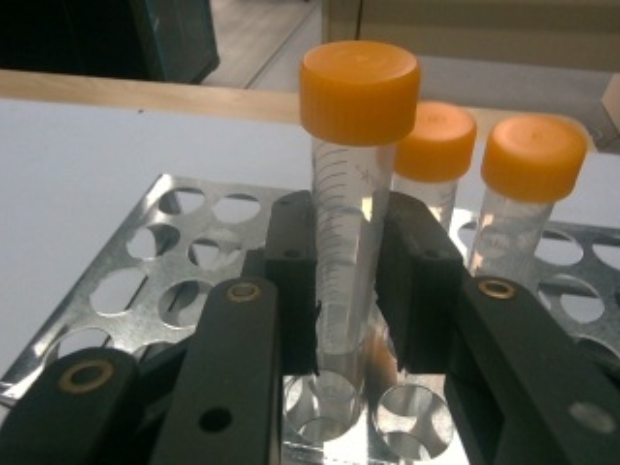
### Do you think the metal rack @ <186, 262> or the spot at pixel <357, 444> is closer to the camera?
That would be the spot at pixel <357, 444>.

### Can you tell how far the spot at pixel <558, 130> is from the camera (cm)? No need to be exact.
9 centimetres, roughly.

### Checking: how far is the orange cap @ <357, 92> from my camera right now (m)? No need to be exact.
0.06 metres or so.

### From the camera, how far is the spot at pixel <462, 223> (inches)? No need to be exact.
Close to 6 inches.

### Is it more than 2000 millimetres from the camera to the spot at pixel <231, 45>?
Yes

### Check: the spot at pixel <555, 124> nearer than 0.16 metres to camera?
Yes

